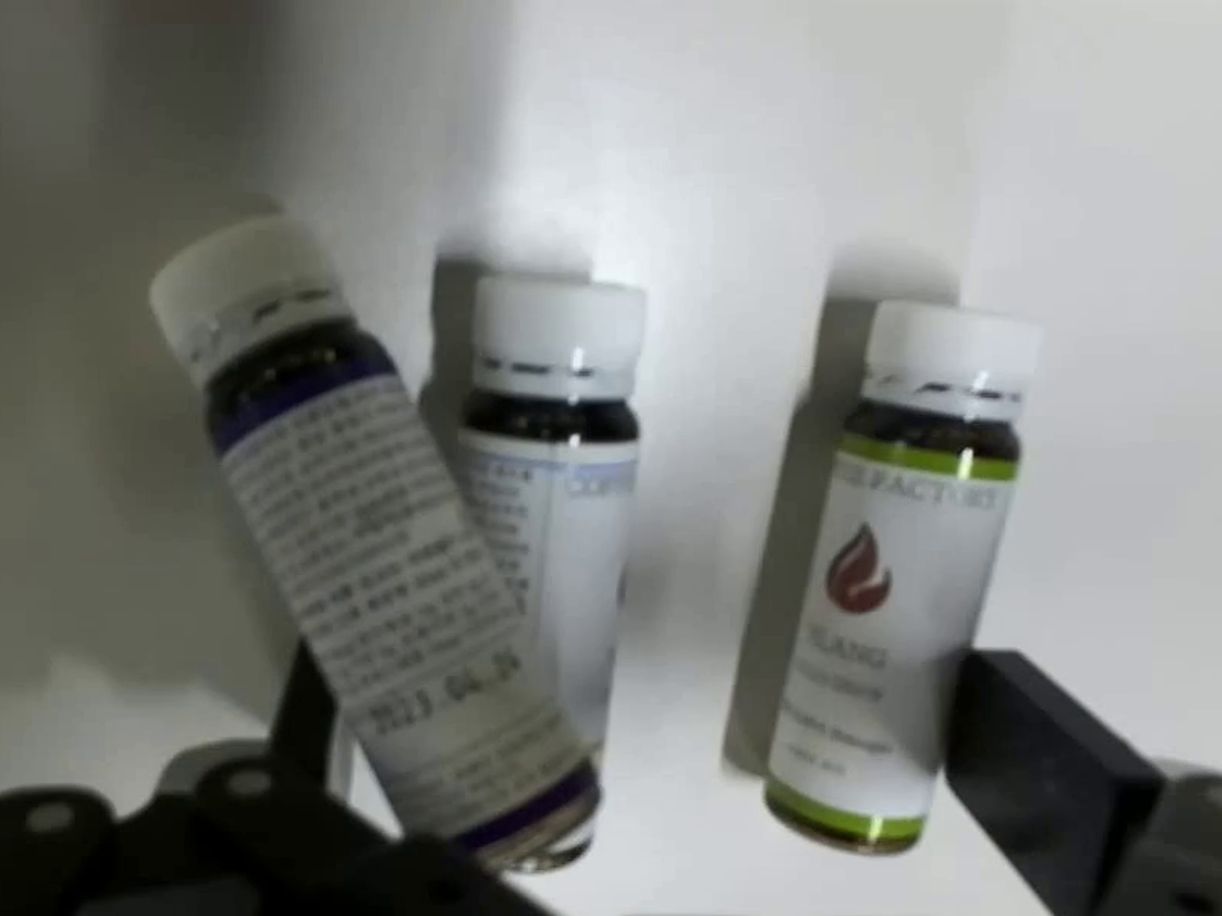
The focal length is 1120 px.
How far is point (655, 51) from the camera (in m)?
0.153
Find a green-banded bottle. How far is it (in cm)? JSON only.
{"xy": [895, 597], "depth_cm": 15.8}
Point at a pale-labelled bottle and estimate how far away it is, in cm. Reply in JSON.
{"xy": [574, 522], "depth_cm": 14.6}
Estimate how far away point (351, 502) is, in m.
0.127
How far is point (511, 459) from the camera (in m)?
0.144
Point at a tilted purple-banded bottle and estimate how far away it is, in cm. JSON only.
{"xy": [398, 580], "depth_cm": 12.7}
